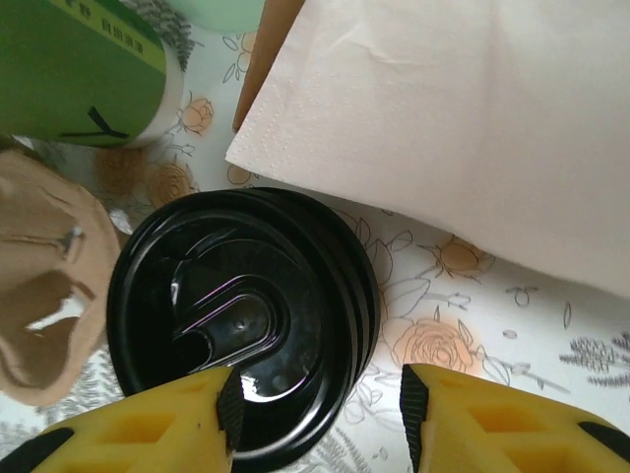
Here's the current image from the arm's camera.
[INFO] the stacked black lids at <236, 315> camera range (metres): 0.137
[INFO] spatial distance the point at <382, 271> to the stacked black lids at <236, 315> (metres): 0.059
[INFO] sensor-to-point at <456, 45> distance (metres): 0.097
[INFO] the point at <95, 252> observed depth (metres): 0.213
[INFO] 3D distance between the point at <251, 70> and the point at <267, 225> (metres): 0.045
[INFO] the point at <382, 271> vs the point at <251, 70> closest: point at <251, 70>
